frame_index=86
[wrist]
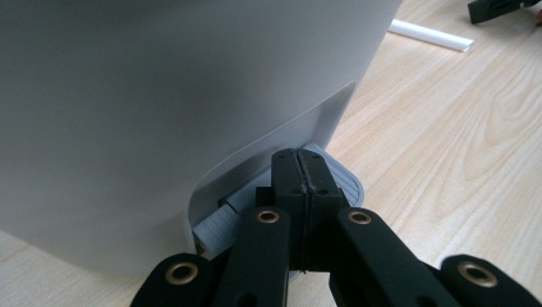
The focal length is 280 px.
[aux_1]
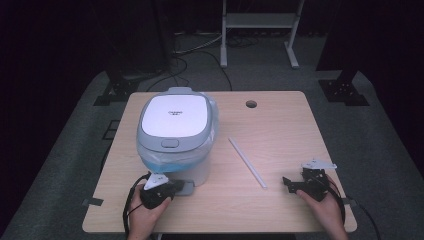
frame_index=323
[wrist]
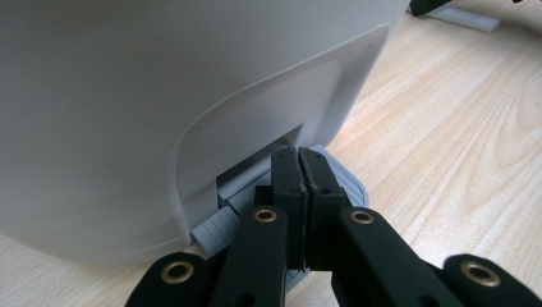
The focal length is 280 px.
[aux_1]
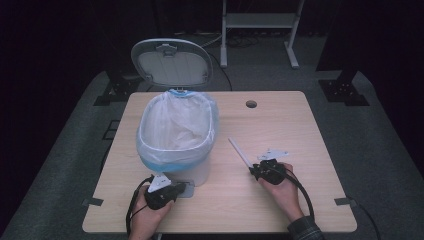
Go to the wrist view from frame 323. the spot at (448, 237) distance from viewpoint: 12.3 cm
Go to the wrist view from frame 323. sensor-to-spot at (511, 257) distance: 12.0 cm
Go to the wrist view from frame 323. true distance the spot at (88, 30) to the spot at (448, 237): 14.5 cm
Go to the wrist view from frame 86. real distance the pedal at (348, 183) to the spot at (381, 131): 9.9 cm
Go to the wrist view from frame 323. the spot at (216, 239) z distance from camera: 8.5 cm
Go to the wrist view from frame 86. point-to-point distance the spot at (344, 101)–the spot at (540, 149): 17.9 cm
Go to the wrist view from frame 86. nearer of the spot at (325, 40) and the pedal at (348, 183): the spot at (325, 40)
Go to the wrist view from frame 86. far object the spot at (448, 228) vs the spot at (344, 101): the spot at (448, 228)
